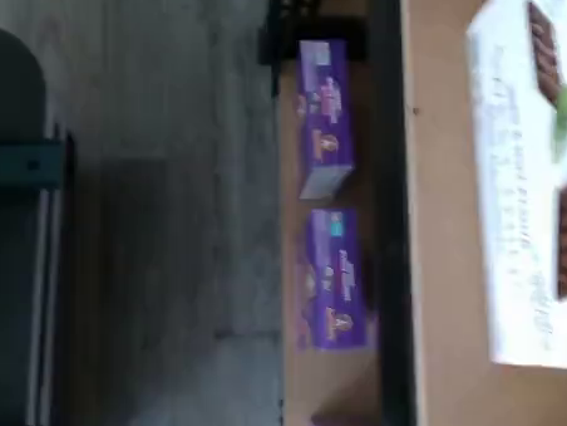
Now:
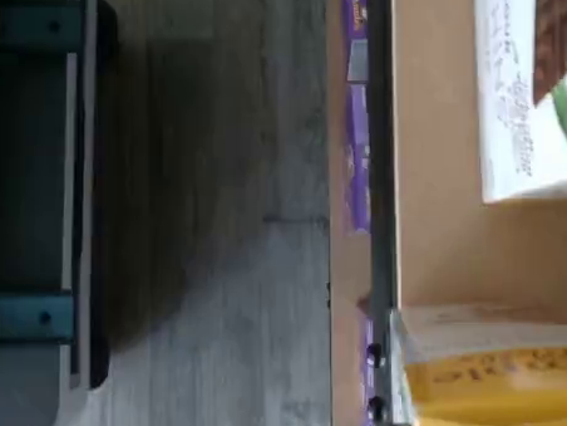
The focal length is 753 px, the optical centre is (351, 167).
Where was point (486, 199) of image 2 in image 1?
[494, 358]
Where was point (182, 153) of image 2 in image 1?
[134, 271]
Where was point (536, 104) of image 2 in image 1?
[559, 300]
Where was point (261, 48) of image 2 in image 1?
[214, 167]
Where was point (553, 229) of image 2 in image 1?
[555, 385]
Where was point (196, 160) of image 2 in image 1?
[147, 278]
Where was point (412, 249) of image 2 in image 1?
[438, 407]
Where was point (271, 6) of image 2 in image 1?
[224, 128]
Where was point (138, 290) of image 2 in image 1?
[85, 414]
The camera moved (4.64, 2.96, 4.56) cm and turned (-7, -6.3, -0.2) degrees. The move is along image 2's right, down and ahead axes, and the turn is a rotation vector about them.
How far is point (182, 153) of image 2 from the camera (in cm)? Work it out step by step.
Match in image 1: (134, 271)
Lens distortion: small
With the camera's turn undone = (134, 271) rotated by (7, 6.3, 0.2) degrees = (223, 176)
Shift in x = 223 - 182 = 41 px
Pixels from centre = 223 - 351 = -128 px
Depth = (focal length × move right - pixels from centre × move ahead) / shift = (753 × 4.64 - (-128) × 4.56) / 41 = (3493.92 - (-583.68)) / 41 = 4077.6 / 41 = 99.5 cm
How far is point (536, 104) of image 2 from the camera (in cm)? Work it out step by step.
Match in image 1: (559, 300)
Lens distortion: small
With the camera's turn undone = (559, 300) rotated by (7, 6.3, 0.2) degrees = (647, 211)
Shift in x = 647 - 536 = 111 px
Pixels from centre = 647 - 351 = 296 px
Depth = (focal length × move right - pixels from centre × move ahead) / shift = (753 × 4.64 - 296 × 4.56) / 111 = (3493.92 - 1349.76) / 111 = 2144.16 / 111 = 19.3 cm
